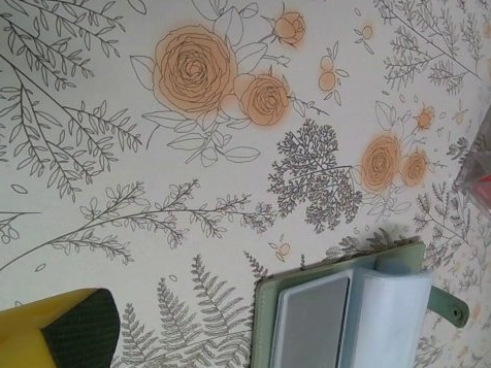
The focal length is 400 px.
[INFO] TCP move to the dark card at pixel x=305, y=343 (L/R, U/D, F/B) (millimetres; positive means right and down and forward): [-1, 147, 109]
